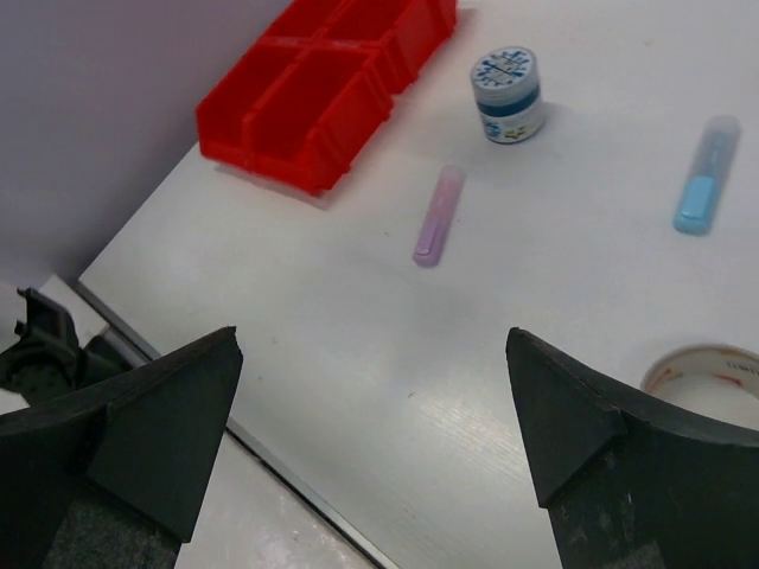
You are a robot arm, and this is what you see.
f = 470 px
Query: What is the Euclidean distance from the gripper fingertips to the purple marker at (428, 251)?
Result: 297 millimetres.
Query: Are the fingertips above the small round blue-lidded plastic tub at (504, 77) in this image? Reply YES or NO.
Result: NO.
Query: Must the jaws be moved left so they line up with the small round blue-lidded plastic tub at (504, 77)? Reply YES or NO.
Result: NO.
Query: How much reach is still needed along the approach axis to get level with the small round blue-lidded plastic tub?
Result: 348 millimetres.
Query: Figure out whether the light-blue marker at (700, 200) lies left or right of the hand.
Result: Right.
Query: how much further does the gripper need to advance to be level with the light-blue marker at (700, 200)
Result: 201 millimetres.
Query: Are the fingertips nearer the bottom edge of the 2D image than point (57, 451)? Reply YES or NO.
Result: NO.
